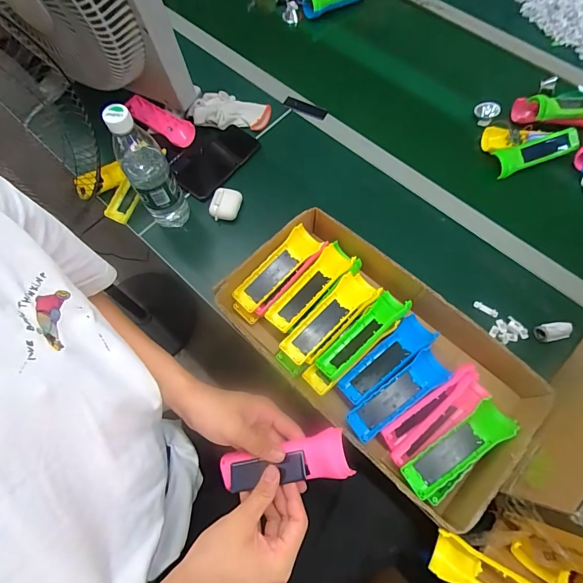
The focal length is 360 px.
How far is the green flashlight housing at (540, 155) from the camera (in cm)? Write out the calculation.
Opposite edges: (499, 165), (579, 138)
Actual span ≈ 15.3 cm
Apparent span = √((579 - 499)² + (165 - 138)²) = 84 px
Distance from the camera = focal length · actual span / apparent span = 360 · 15.3 / 84 = 65.6 cm
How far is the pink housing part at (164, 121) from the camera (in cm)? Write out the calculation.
Opposite edges: (125, 104), (194, 140)
Actual span ≈ 15.0 cm
Apparent span = √((194 - 125)² + (140 - 104)²) = 78 px
Distance from the camera = focal length · actual span / apparent span = 360 · 15.0 / 78 = 69.2 cm
